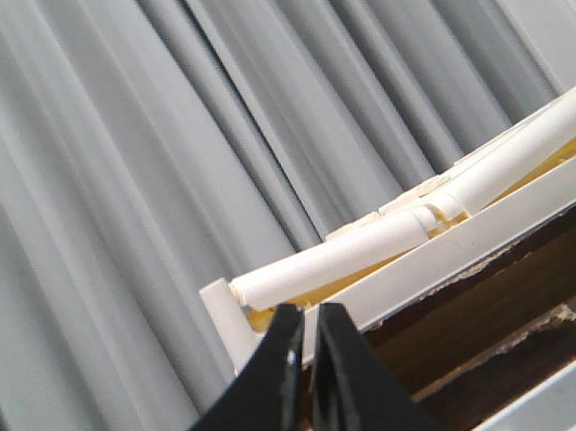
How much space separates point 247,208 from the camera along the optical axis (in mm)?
832

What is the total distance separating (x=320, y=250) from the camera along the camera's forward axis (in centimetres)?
36.1

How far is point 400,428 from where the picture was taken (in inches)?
2.62

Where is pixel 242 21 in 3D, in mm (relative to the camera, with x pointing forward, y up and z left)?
(886, 328, 77)

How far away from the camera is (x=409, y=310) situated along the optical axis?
343 mm

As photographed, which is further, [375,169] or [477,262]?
[375,169]

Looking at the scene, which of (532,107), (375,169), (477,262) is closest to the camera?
(477,262)

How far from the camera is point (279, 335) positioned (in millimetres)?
93

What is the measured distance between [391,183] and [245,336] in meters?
0.582

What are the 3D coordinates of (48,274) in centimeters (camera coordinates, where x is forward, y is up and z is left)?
(75.6, -8.0, 32.9)

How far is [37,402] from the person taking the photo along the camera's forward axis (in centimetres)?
71.4

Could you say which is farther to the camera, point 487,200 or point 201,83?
point 201,83

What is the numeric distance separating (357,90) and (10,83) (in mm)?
545

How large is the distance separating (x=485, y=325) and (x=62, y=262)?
0.588 metres

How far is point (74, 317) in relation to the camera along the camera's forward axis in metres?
0.746

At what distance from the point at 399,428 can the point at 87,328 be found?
74.2 cm

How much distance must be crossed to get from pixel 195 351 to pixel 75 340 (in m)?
0.160

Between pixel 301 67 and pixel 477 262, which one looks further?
pixel 301 67

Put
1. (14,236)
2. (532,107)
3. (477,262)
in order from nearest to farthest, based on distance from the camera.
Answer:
(477,262) < (14,236) < (532,107)

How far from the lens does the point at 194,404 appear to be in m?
0.762

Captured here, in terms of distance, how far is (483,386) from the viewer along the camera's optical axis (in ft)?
0.788

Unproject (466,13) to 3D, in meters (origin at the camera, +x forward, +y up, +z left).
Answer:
(0.939, 0.366, -0.324)
